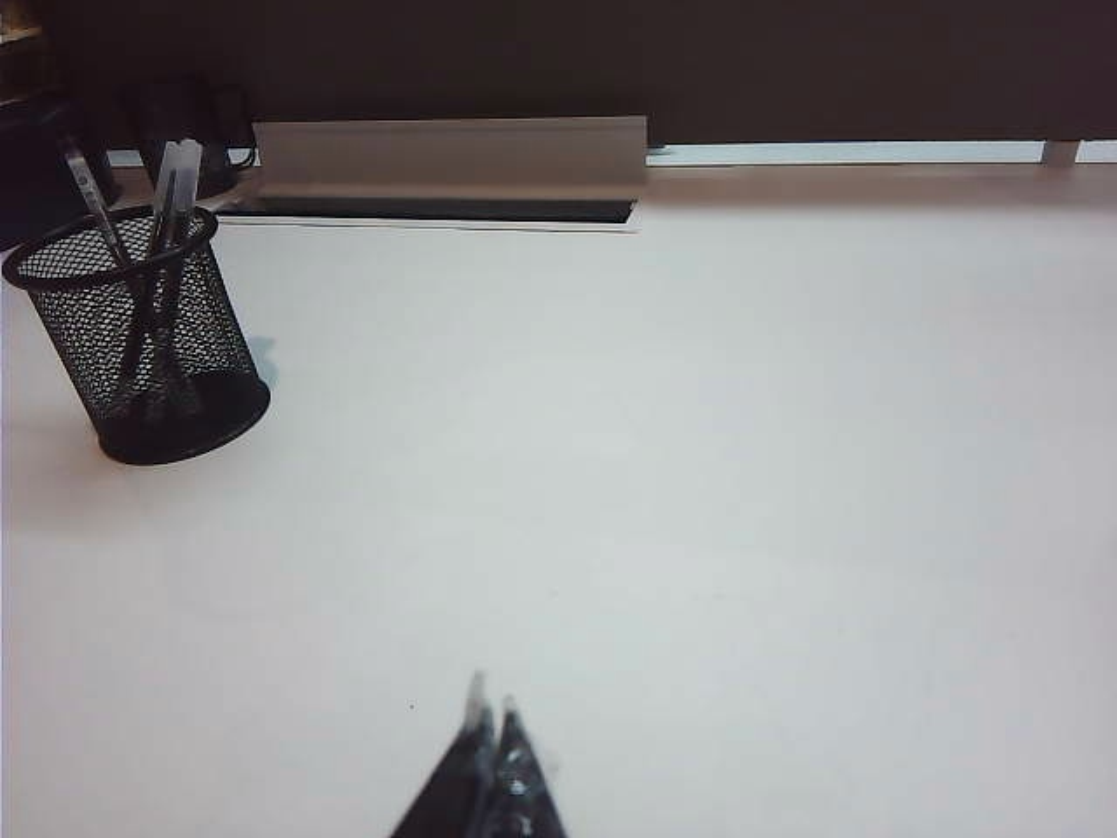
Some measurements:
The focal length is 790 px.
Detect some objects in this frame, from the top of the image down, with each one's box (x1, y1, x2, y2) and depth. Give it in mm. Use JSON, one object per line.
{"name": "black mug", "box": [120, 75, 257, 197], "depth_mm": 700}
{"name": "pen", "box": [58, 136, 133, 267], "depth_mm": 381}
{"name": "pen", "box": [148, 140, 202, 421], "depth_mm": 379}
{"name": "pen", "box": [113, 141, 180, 412], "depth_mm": 355}
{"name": "black mesh pen holder", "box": [3, 208, 271, 464], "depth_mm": 360}

